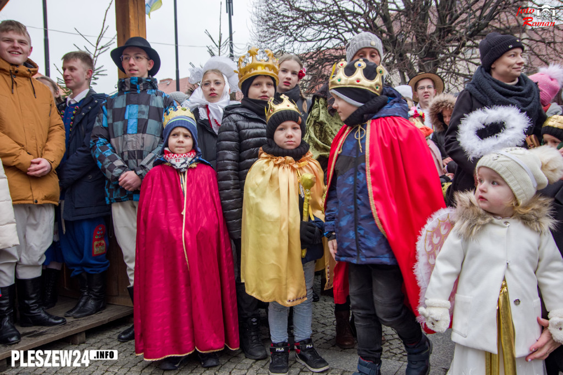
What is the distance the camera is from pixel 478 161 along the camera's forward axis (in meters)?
2.16

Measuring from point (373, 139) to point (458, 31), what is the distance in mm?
8720

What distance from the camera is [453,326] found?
2131 millimetres

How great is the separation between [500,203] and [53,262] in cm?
414

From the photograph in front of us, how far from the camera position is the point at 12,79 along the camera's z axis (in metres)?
3.69

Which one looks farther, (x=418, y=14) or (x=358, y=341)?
(x=418, y=14)

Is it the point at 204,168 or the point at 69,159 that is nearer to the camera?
the point at 204,168

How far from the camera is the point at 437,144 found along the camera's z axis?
432 cm

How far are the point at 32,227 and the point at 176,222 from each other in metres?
1.47

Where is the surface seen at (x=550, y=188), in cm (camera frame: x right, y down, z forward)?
(158, 0, 241)

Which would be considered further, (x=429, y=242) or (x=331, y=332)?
(x=331, y=332)

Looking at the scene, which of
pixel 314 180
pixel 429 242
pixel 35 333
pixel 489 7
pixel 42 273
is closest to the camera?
pixel 429 242

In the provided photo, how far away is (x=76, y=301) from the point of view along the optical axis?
4426mm

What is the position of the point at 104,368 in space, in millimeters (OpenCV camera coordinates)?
(-1402, 1428, 3254)

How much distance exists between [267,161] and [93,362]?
217cm

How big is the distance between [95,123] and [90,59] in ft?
3.45

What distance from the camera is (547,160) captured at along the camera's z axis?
6.90 feet

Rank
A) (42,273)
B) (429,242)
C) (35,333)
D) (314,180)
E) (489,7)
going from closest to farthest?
1. (429,242)
2. (314,180)
3. (35,333)
4. (42,273)
5. (489,7)

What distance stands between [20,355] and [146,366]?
0.99 m

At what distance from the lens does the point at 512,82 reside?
2727mm

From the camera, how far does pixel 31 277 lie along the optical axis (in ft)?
12.0

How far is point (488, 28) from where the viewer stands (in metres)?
9.98

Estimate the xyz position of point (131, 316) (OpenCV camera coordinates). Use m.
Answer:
(-1.57, 1.35, 4.30)
